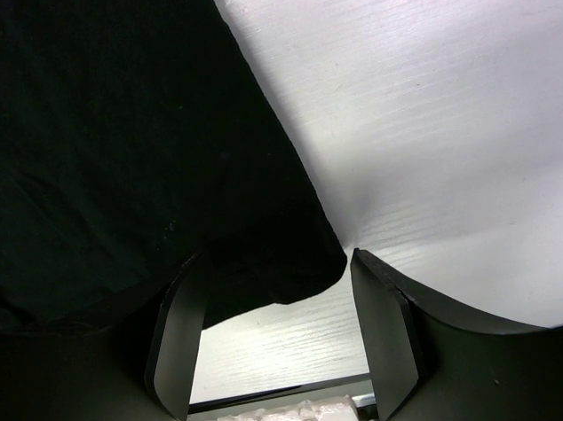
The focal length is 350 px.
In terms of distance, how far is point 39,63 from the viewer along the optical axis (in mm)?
123

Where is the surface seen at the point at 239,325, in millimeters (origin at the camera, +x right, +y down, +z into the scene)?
(-22, 59, 179)

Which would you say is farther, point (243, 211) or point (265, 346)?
point (265, 346)

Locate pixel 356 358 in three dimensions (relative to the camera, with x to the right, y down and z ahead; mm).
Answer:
(40, 79, 185)

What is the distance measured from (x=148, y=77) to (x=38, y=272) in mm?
114

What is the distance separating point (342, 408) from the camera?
0.664 feet

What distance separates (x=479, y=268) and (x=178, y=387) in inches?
5.16

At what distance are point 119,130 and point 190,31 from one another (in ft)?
0.153

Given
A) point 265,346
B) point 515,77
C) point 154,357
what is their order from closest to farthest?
point 154,357, point 515,77, point 265,346

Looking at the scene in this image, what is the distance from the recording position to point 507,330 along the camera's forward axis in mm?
61

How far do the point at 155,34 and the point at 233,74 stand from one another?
29 mm

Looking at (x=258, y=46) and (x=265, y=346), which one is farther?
(x=265, y=346)

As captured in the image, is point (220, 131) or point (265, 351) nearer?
point (220, 131)

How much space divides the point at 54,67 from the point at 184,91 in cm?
4.7

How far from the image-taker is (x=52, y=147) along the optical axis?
5.41 inches

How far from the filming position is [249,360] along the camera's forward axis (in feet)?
0.628

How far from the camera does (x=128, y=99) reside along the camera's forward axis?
0.417 ft

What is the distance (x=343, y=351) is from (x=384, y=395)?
3.34 inches

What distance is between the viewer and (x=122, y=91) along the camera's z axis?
0.126 meters

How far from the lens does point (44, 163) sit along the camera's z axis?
14.1cm

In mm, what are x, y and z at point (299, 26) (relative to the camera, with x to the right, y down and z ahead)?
(6, -61, 114)

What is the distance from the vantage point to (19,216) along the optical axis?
0.501 ft

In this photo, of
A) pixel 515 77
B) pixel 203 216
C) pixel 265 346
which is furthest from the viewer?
pixel 265 346
